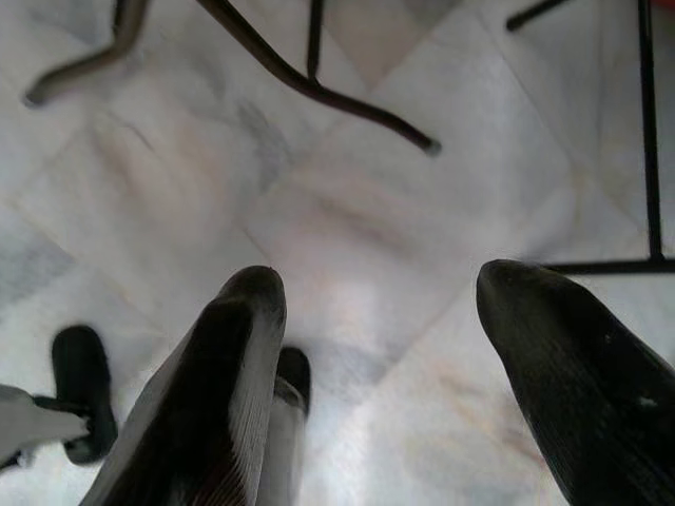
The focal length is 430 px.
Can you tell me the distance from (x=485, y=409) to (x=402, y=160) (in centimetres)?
41.0

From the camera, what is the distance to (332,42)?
2.284 ft

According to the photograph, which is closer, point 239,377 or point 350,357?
point 239,377

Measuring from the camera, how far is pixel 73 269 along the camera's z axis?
0.64m

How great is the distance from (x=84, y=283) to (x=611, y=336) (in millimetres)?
714

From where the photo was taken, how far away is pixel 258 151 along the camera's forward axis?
67.2 cm

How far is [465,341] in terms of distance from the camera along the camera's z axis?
66.3 cm

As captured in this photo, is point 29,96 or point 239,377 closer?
point 239,377

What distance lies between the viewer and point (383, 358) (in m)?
0.65

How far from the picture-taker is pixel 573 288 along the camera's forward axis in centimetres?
7.6

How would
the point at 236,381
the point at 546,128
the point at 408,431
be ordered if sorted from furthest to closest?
the point at 546,128
the point at 408,431
the point at 236,381

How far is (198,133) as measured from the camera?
26.38 inches

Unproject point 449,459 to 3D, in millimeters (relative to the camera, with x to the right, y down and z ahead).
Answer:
(168, 316, 645)

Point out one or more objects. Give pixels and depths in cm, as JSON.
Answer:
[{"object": "pale marble floor", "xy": [348, 211], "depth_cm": 67.1}]

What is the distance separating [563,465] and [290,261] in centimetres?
60.1

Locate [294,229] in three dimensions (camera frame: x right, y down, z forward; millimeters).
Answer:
(-69, -34, 664)

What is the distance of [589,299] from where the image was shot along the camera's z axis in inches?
2.90

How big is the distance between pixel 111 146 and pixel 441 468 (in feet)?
2.34
